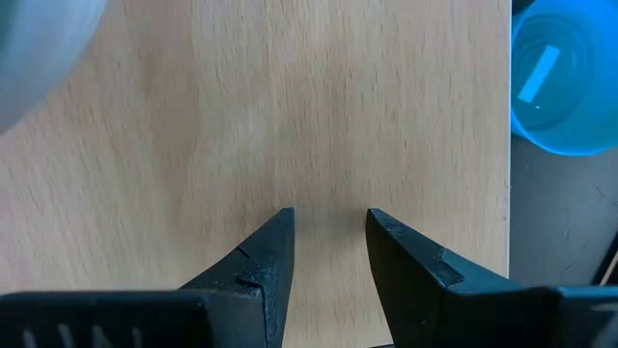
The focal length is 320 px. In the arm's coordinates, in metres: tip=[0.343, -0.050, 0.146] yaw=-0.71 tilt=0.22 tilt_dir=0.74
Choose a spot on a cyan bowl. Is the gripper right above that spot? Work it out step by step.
Cyan bowl: at (566, 82)
Going straight down, the gripper lands at: (335, 221)
Offset right in the picture ≈ 0.200 m
Offset up in the picture ≈ 0.071 m
Picture right, in the arm's axes = (cos(yaw), sin(yaw)) = (cos(-0.71), sin(-0.71)) = (0.758, -0.652)
Picture up, in the arm's axes = (-sin(yaw), cos(yaw)) = (0.652, 0.758)
Move = offset right × picture right + offset up × picture up = 0.200 × (0.758, -0.652) + 0.071 × (0.652, 0.758) = (0.198, -0.077) m
New position = tip + move = (0.343, -0.050) + (0.198, -0.077) = (0.541, -0.127) m
Distance to move = √(0.198² + (-0.077)²) = 0.212 m
Lined up (within 0.02 m)? 0.212 ≥ 0.02, so no
